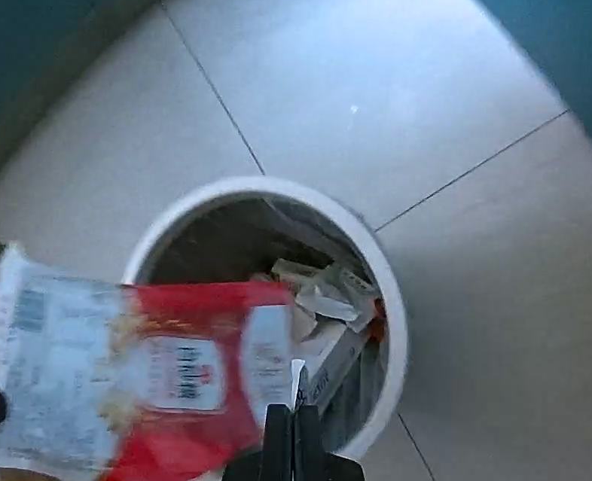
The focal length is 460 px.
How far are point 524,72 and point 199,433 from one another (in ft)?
1.746

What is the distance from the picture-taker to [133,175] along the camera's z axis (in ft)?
2.281

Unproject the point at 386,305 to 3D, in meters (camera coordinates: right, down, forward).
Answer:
(0.053, 0.037, 0.262)

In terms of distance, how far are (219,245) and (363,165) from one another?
0.759ft

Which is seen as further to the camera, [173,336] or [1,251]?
[1,251]

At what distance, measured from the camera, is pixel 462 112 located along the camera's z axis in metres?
0.521

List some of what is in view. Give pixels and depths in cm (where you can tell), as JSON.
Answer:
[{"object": "bin", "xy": [389, 307], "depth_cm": 26.2}, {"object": "thin white sachet", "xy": [297, 384]}]

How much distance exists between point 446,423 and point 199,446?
0.350m

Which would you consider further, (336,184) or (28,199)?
(28,199)

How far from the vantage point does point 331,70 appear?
59.0 cm

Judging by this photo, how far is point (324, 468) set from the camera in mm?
90

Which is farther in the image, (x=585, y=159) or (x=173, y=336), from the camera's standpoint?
(x=585, y=159)

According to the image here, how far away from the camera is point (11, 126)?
808 mm

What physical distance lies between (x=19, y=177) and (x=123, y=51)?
13.27 inches

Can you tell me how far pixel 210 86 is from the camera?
65.9 cm

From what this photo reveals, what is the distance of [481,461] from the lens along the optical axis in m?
0.461

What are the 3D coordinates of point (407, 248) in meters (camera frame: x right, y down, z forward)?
(0.130, 0.008, 0.528)

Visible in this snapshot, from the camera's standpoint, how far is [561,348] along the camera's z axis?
0.448m
